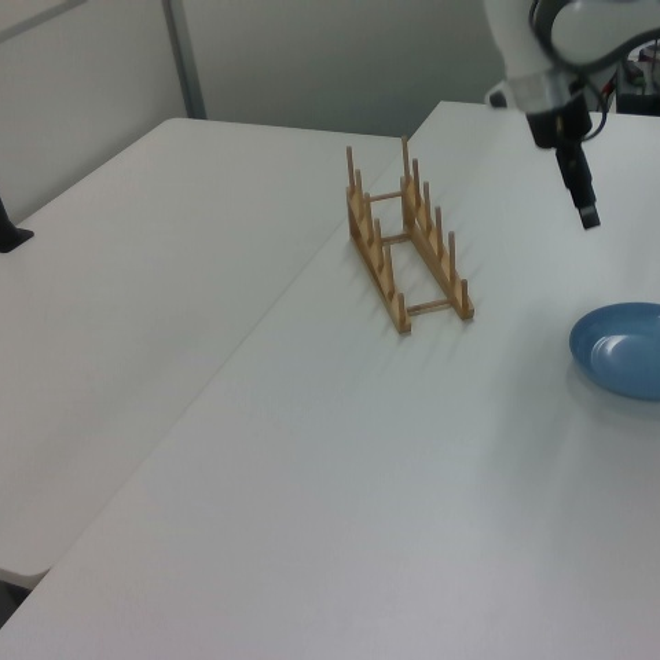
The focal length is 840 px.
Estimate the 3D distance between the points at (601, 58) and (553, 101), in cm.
13.3
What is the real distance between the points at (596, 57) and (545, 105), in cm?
14.1
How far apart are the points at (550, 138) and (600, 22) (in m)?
0.206
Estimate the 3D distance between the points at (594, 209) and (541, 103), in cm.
15.6
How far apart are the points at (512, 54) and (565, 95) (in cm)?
8.1
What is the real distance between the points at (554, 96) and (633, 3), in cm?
17.7
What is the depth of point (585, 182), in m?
1.031
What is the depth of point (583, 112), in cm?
103.3
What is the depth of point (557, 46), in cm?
87.8
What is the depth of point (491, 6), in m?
0.968
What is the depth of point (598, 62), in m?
0.881
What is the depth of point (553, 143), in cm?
104.5
